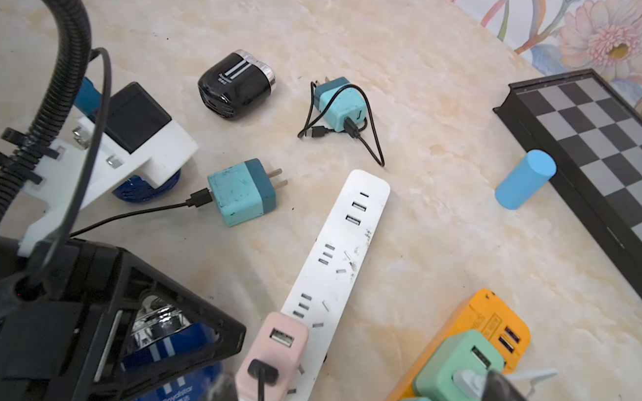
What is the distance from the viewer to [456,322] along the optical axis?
229 millimetres

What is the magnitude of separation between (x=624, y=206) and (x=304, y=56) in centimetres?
38.8

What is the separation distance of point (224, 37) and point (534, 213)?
0.408 m

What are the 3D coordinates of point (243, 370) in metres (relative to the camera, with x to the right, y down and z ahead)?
(-0.037, 0.079, 0.168)

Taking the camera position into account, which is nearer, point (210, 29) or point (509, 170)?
point (509, 170)

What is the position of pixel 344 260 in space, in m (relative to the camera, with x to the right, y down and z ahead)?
(0.020, 0.043, 0.254)

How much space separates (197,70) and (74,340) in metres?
0.302

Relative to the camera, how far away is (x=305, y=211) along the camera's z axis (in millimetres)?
304

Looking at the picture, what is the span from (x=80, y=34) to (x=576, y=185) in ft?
1.359

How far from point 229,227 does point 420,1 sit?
47.3 centimetres

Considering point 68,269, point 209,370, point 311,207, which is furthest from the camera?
point 311,207

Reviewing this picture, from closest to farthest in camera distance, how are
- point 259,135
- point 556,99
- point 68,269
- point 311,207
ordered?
point 68,269, point 311,207, point 259,135, point 556,99

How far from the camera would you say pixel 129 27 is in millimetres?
410

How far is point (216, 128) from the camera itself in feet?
1.129

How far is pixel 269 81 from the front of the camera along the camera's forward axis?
1.155ft

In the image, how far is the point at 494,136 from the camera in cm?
38.5

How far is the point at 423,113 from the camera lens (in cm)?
39.1

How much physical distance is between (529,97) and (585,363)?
274 mm

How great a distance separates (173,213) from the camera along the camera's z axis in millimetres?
291

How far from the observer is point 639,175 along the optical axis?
1.054ft

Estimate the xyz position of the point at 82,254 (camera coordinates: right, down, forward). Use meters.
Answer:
(-0.104, 0.023, 0.160)

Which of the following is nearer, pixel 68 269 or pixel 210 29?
pixel 68 269

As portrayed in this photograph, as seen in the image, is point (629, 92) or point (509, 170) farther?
point (629, 92)
